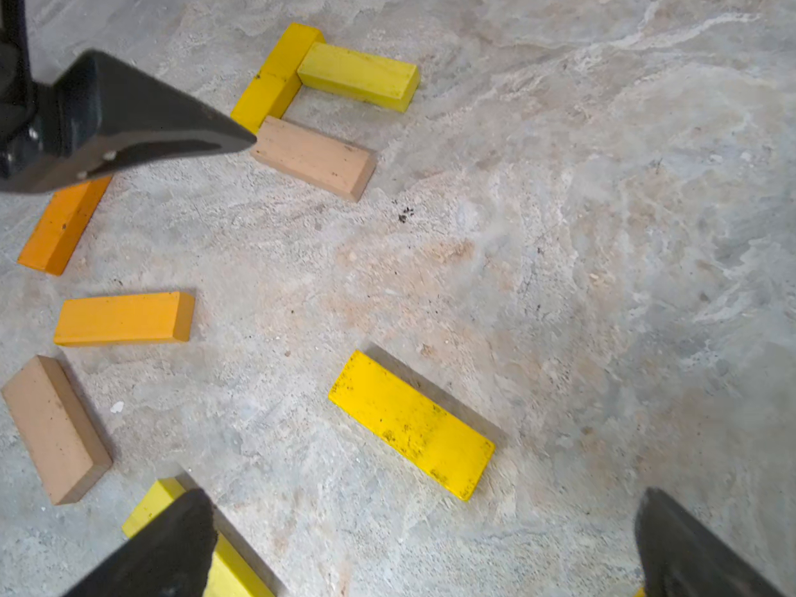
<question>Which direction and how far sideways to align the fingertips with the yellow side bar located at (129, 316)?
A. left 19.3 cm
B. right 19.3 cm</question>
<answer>A</answer>
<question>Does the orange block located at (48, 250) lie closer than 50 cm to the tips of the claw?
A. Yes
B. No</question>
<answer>A</answer>
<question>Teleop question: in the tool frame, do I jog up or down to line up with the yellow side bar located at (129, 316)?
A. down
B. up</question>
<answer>A</answer>
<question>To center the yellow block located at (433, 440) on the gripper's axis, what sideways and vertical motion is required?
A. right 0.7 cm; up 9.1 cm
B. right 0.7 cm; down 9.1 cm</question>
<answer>B</answer>
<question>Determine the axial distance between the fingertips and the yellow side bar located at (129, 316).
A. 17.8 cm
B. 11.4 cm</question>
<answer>A</answer>
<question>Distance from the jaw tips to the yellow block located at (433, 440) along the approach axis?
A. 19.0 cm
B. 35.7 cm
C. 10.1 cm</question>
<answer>C</answer>
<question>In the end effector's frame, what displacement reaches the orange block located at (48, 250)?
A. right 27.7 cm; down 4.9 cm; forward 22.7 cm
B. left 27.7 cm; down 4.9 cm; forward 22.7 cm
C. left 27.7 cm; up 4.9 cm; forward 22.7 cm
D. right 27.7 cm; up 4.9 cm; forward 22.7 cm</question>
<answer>B</answer>
